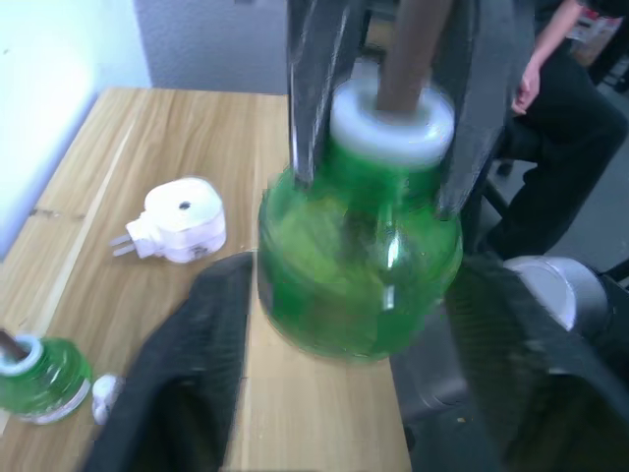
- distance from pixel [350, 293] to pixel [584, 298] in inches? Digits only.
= 12.9
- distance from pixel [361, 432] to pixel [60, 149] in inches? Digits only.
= 16.1
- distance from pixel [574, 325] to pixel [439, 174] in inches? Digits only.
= 12.4
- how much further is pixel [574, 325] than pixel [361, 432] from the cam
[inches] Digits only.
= 2.5
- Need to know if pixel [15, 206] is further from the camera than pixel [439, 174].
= Yes
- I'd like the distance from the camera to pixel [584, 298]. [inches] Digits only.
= 12.5
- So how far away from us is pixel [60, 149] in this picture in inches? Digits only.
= 16.4
